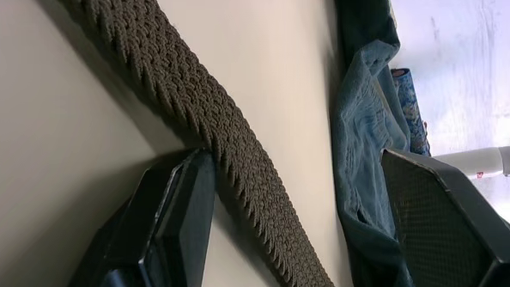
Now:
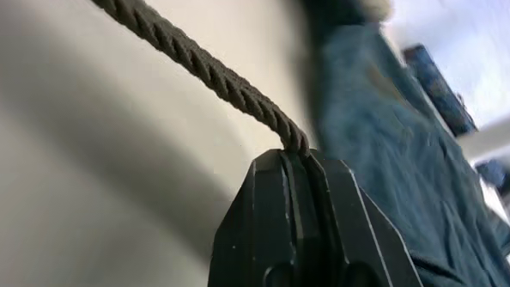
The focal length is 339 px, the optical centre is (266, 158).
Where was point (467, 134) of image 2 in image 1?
[423, 157]
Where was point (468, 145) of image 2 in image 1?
hidden
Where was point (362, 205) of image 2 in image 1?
on the gripper
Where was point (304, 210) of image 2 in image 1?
on the gripper
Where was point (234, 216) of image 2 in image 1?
on the gripper
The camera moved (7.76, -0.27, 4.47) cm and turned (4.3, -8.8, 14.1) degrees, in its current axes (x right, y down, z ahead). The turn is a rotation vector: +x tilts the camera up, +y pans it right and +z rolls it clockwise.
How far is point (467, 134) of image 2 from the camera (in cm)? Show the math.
Same point in image 1: (423, 157)
Lens distortion: small
With the camera's turn undone = (423, 157) rotated by (-4.3, 8.8, -14.1) degrees = (488, 135)
Parallax in x = 488 - 467 = 21 px
Pixels from centre = 488 - 266 = 222 px
Depth = (focal length × move right - pixels from centre × move ahead) / parallax = (339 × 7.76 - 222 × 4.47) / 21 = (2630.64 - 992.34) / 21 = 1638.3 / 21 = 78.0 cm
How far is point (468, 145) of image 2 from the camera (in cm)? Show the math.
Same point in image 1: hidden, so can't triangulate
Estimated depth ≈ 75.4 cm
